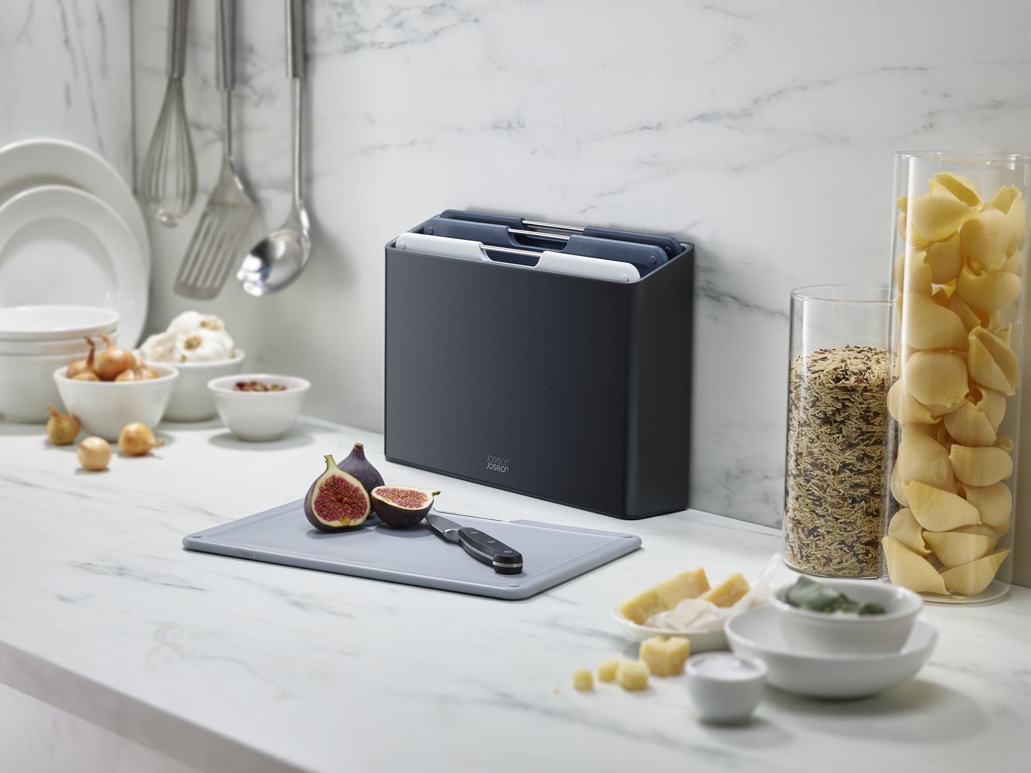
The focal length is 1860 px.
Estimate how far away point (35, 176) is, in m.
2.040
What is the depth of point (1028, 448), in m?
1.487
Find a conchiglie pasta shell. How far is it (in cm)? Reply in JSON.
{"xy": [938, 507], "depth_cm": 141.2}
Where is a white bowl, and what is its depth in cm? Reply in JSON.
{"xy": [826, 666], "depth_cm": 123.2}
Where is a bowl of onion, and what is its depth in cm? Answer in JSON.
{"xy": [118, 398], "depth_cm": 187.0}
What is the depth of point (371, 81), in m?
1.892
